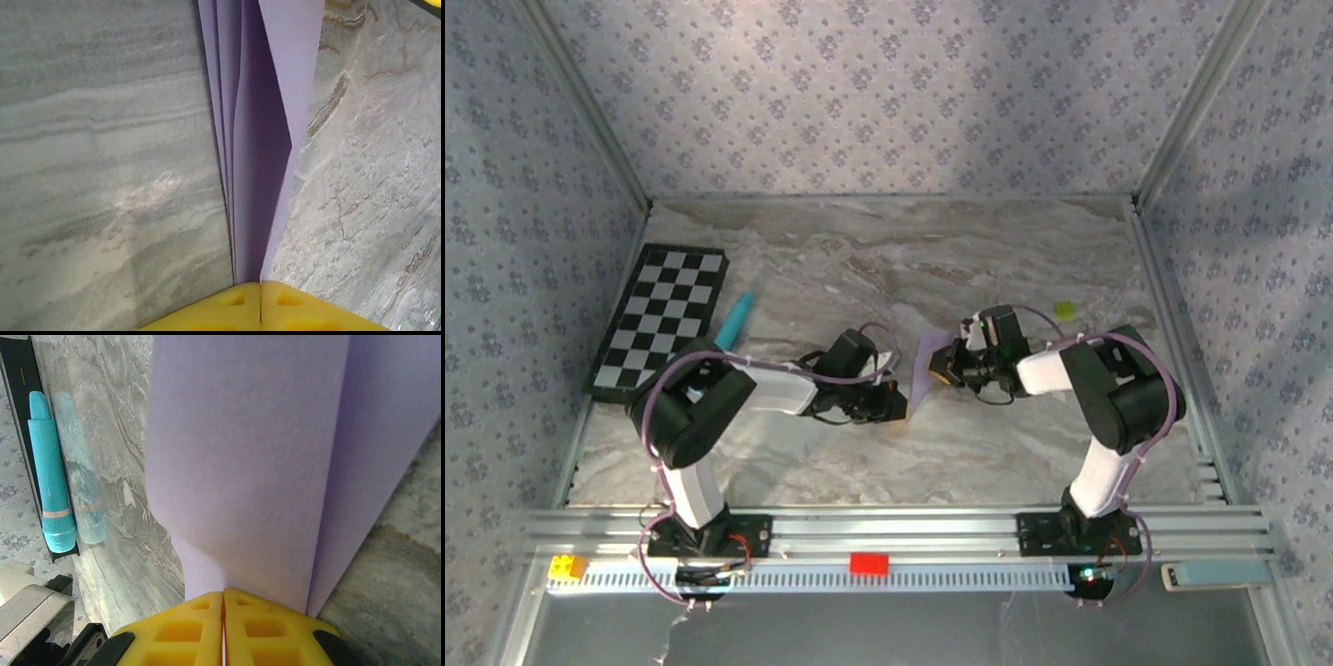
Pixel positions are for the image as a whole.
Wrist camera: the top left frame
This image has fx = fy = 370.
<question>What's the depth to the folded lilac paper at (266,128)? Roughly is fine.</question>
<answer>Roughly 86 mm.</answer>
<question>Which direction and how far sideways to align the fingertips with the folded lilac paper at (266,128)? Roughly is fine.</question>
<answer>Right by 2 mm.</answer>
